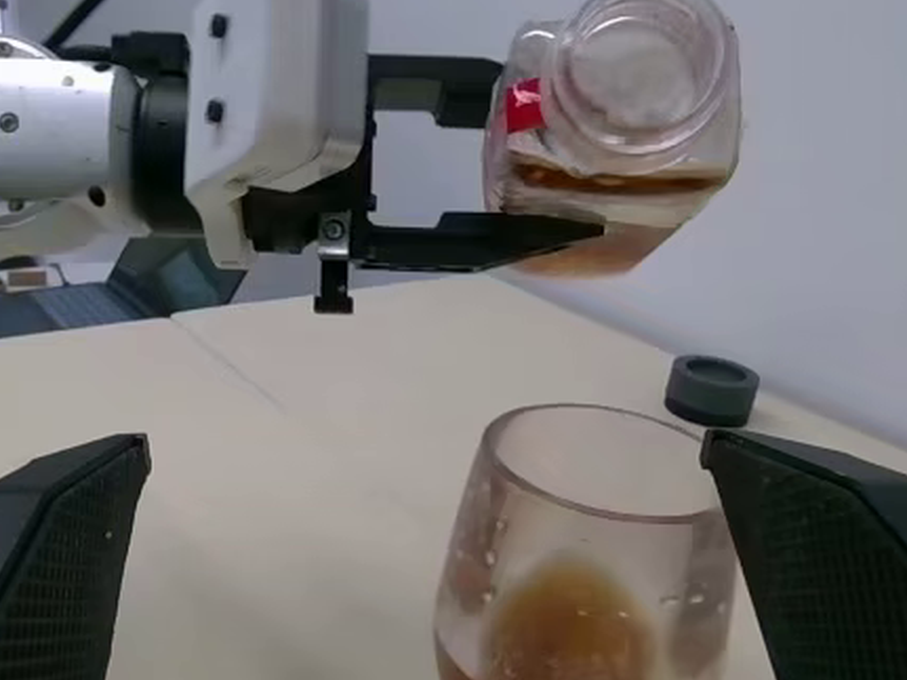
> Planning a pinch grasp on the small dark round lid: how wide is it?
about 6.0cm
